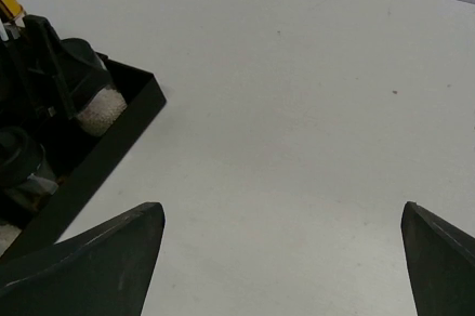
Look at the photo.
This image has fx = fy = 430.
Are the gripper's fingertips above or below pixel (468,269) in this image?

above

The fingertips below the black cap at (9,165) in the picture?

yes

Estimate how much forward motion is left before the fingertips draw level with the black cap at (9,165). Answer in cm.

18.2 centimetres

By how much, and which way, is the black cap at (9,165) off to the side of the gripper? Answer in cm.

left by 28.4 centimetres

